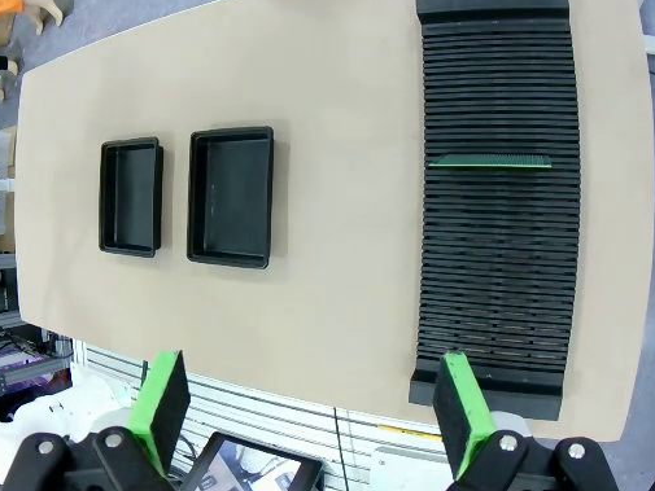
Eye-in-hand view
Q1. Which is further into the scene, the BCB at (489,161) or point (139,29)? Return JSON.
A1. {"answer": "point (139,29)"}

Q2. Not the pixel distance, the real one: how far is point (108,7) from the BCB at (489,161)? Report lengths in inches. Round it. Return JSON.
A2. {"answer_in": 88}

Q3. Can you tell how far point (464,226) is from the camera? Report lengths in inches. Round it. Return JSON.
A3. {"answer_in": 20}

